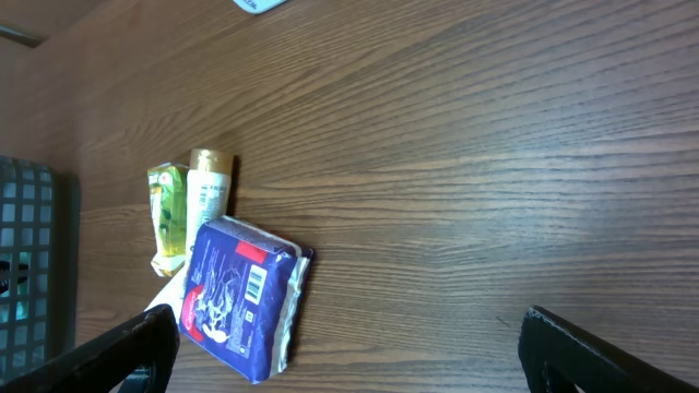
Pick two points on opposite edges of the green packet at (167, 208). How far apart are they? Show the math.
Actual span ≈ 13.5 cm
Edges: (167, 163), (167, 275)
Span in pixels = 275 - 163 = 112 px
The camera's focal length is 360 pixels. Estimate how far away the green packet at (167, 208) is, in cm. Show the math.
Distance = focal length * actual span / span in pixels = 360 * 13.5 / 112 = 43.4 cm
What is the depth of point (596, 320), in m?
0.24
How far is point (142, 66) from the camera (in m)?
0.55
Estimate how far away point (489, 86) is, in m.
0.29
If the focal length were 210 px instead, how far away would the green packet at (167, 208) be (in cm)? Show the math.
Distance = focal length * actual span / span in pixels = 210 * 13.5 / 112 = 25.3 cm
